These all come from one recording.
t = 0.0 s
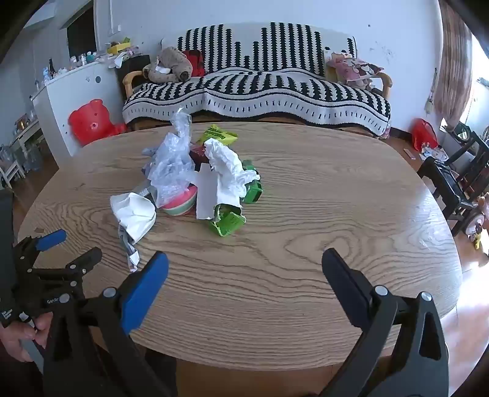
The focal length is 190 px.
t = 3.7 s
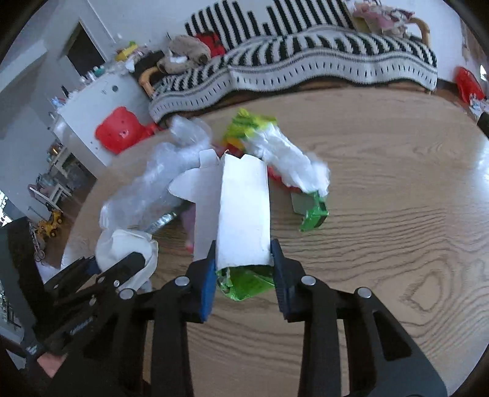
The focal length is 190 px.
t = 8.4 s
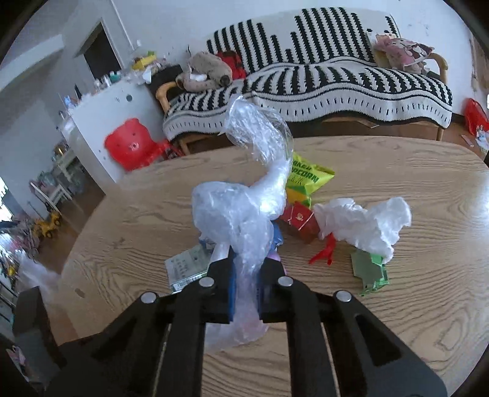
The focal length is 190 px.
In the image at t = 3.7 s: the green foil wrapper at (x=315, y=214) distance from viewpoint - 15.6 centimeters
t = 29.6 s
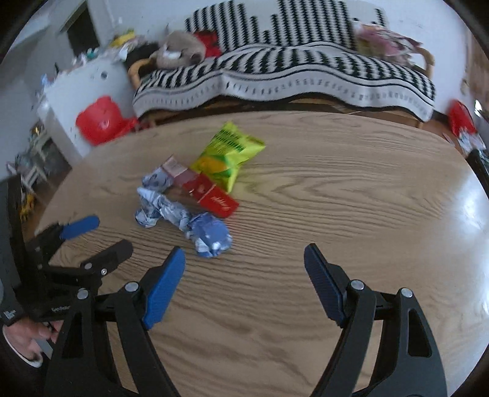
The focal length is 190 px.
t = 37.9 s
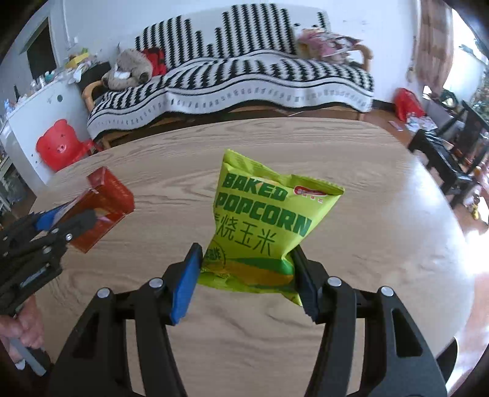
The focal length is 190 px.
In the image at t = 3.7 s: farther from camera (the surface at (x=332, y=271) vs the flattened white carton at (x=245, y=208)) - the surface at (x=332, y=271)
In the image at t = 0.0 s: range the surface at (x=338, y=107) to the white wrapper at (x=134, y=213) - 98.0 centimeters
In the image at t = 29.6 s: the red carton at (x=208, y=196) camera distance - 16.8 centimeters
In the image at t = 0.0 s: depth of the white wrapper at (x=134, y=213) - 21.4 centimeters
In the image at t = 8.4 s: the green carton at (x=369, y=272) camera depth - 14.3 centimeters
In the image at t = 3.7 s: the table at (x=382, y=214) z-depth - 15.6 centimeters
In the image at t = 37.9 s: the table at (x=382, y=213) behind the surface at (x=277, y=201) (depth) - 12.1 centimeters
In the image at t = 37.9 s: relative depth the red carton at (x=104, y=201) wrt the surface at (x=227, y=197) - 3.3 centimeters
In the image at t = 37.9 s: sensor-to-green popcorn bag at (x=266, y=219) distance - 9.3 centimeters
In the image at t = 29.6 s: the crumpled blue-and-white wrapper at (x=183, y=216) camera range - 18.7 centimeters
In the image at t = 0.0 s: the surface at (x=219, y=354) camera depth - 14.3 centimeters
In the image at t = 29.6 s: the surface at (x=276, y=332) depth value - 13.0 centimeters
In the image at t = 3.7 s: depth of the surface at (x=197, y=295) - 7.1 centimeters
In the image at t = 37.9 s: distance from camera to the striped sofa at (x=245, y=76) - 69.9 centimeters
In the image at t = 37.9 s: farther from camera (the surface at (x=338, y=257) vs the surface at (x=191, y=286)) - the surface at (x=338, y=257)
